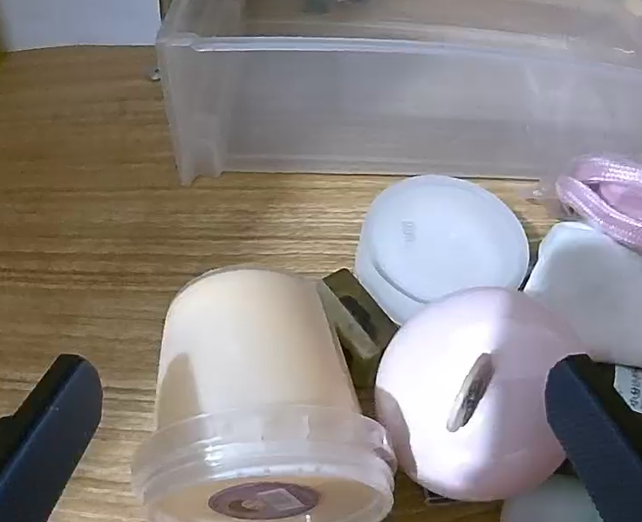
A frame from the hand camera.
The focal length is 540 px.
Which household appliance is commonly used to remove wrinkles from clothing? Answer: A clothes iron
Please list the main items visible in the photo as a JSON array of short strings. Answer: ["translucent plastic bin", "cream-coloured container with a clear rim", "round white container", "pink rounded object", "olive-brown block", "white rounded case", "pink braided cord", "black gripper fingers"]
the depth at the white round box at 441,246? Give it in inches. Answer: approx. 7.5 in
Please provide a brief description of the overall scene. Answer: Several small household items are clustered together on a wood-grain surface, in pale tones such as cream, pink and white. A translucent plastic bin stands behind them, and two dark gripper fingers enter from the lower sides of the view.
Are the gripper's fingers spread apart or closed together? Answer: Spread apart
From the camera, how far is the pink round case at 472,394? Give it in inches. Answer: approx. 5.1 in
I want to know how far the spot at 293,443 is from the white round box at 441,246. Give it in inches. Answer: approx. 4.1 in
